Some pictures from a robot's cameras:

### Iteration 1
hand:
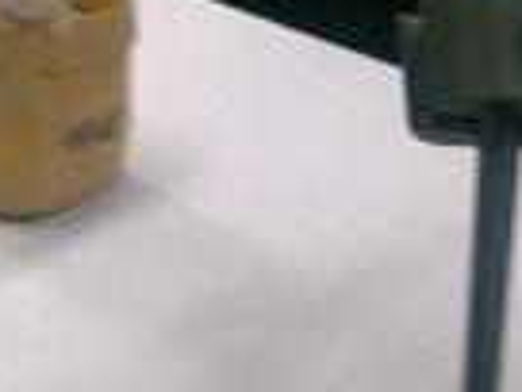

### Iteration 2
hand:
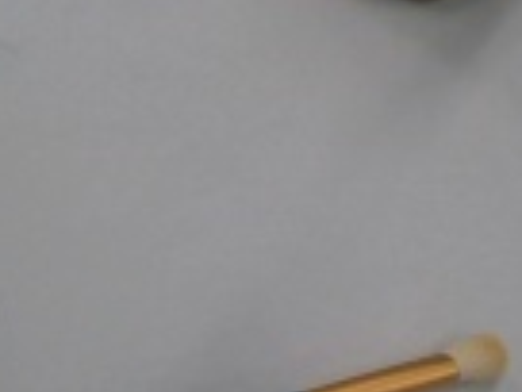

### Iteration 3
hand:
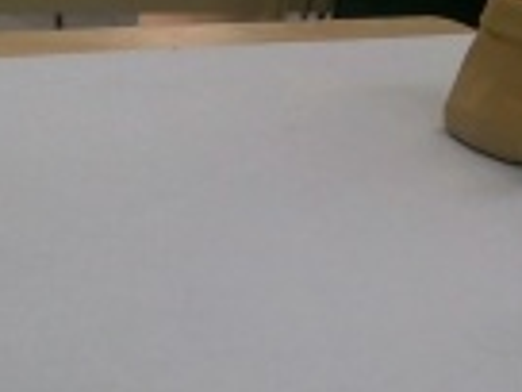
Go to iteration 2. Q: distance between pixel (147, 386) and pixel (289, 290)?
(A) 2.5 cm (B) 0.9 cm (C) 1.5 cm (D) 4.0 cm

(D) 4.0 cm

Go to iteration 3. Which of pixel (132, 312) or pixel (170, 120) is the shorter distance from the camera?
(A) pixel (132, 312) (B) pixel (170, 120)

(A) pixel (132, 312)

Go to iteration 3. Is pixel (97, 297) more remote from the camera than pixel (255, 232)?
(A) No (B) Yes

(A) No

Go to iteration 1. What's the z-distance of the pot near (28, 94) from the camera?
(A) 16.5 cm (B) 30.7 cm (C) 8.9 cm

(B) 30.7 cm

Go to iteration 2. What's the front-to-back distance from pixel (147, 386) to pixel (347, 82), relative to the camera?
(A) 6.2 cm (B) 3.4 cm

(A) 6.2 cm

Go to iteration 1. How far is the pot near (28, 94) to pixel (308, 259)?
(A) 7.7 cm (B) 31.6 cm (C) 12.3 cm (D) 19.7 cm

(C) 12.3 cm

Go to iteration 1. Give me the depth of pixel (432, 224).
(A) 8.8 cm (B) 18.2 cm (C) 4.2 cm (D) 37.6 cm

(D) 37.6 cm

